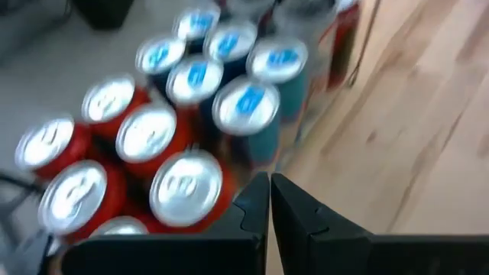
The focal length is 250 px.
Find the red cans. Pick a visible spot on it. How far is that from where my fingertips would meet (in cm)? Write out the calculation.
Where the fingertips would meet: at (269, 183), depth ≈ 11.0 cm
Red cans: at (183, 187), depth ≈ 18.3 cm
Ahead = object depth - fingertip depth = 18.3 - 11.0 = 7.3 cm
Right of the fingertips ≈ -5.7 cm
Down from the fingertips ≈ 1.6 cm
Distance = √(ahead² + right² + down²) = √(7.3² + (-5.7)² + 1.6²) = 9.4 cm
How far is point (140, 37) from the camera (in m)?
1.974
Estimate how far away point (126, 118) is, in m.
0.225
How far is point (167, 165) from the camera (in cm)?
19.5
